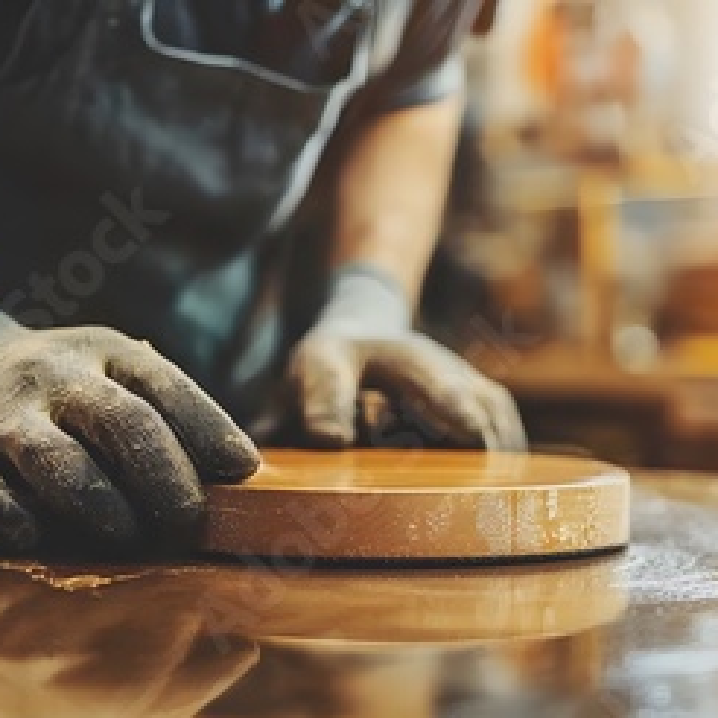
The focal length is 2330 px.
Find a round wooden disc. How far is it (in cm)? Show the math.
Position in the image: (418, 506)
Edges: (208, 512), (628, 503)
Size in pixels = sqrt((628 - 208)**2 + (512 - 503)**2) = 420 px
Real size ~ 21.7 cm
Distance from the camera = focal length * real size / size in pixels = 2330 * 21.7 / 420 = 120.4 cm
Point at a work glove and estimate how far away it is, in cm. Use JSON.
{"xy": [68, 433], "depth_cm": 118.7}
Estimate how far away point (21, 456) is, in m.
1.169
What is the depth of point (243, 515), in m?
1.197
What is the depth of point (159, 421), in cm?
117.4
